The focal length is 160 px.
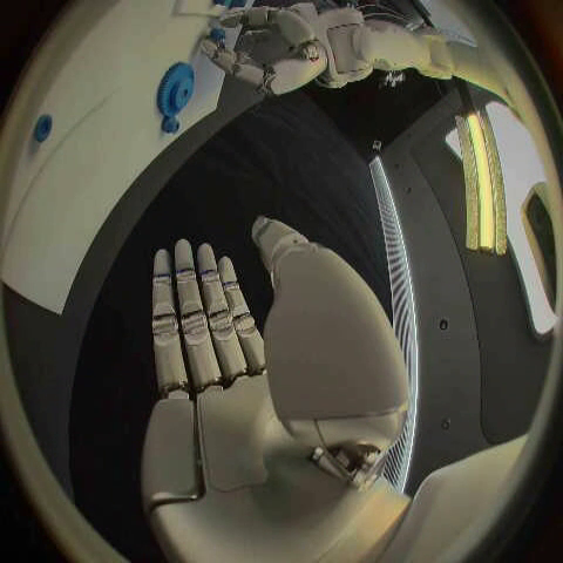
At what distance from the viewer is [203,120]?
0.227 metres

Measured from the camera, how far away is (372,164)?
2131 millimetres

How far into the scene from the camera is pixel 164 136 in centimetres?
15.4

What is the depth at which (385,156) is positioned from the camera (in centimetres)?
189.7

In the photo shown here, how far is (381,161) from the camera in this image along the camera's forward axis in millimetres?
1964

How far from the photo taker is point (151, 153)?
14.6 centimetres
